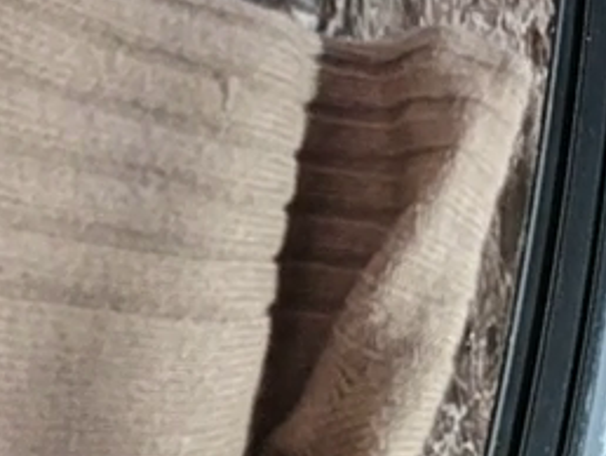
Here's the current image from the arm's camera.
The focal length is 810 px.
The estimated depth of the surface at (15, 381) from the camera is 7cm.
A straight line from the surface at (532, 410) to the surface at (17, 191) would be 14cm long.
The surface at (532, 410) sits 18cm from the camera.
